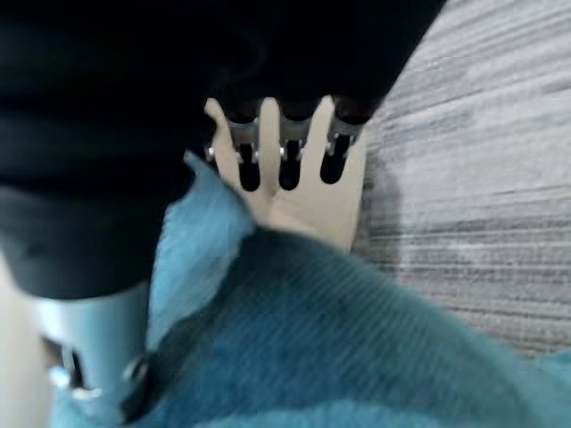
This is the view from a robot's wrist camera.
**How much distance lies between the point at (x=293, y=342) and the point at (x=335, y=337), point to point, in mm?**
13 mm

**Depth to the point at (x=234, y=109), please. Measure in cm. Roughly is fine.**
11 cm

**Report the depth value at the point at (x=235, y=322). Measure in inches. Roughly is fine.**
4 in

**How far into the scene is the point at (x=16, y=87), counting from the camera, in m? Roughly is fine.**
0.04 m

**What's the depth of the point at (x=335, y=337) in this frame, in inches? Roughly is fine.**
3 in

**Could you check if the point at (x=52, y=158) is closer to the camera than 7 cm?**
Yes

